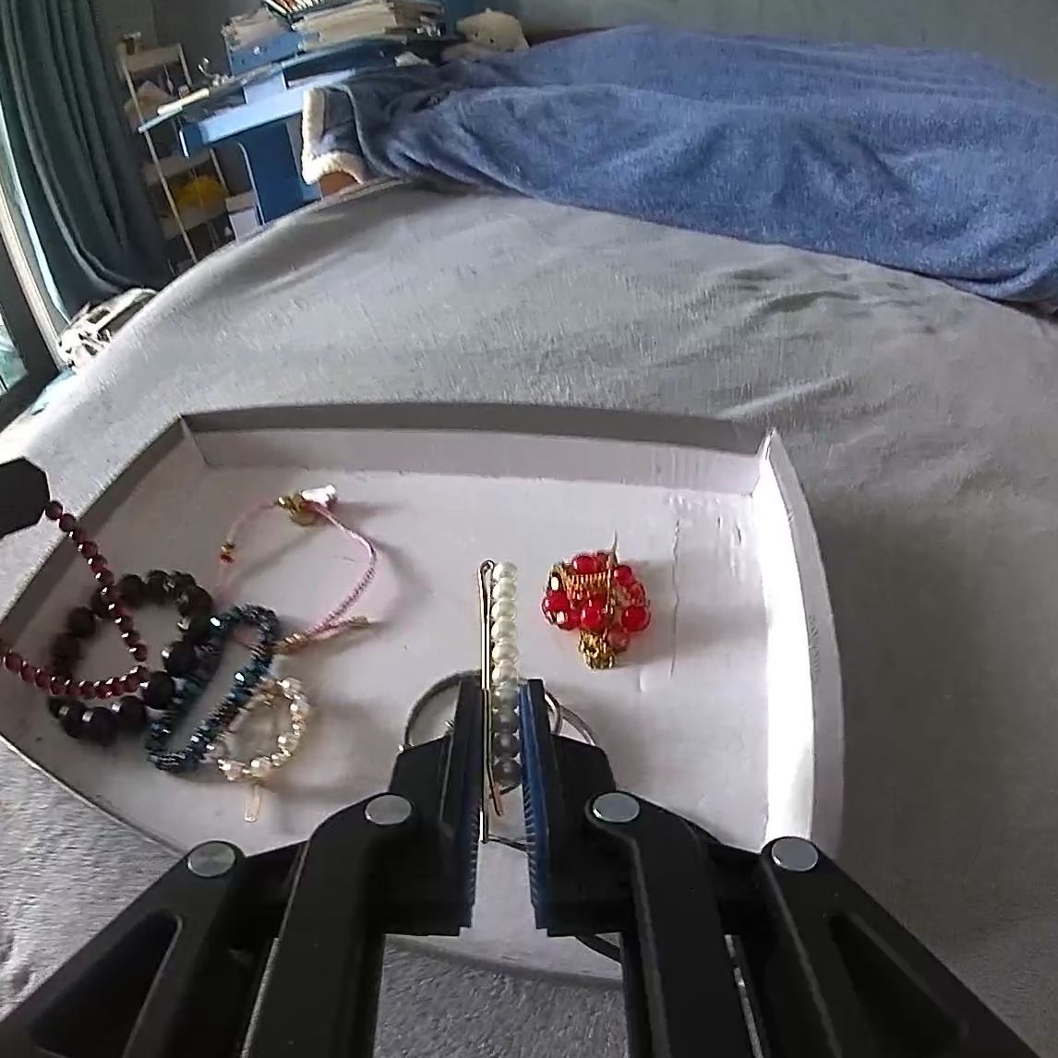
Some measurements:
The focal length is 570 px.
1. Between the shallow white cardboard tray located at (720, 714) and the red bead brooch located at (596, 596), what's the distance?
54 mm
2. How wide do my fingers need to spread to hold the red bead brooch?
34 mm
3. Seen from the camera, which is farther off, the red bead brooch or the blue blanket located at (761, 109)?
the blue blanket
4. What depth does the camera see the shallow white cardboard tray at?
158 mm
